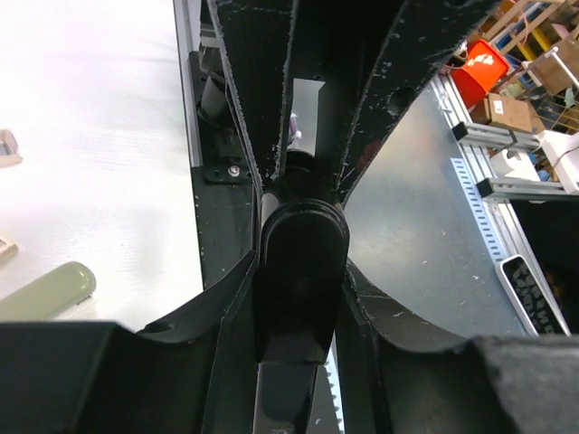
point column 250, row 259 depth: 13.5 centimeters.
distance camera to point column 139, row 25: 45.6 centimeters.
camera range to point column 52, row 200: 32.3 centimeters.
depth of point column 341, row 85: 11.4 centimeters.
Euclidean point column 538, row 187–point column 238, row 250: 65.6 centimeters.
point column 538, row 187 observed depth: 71.3 centimeters.
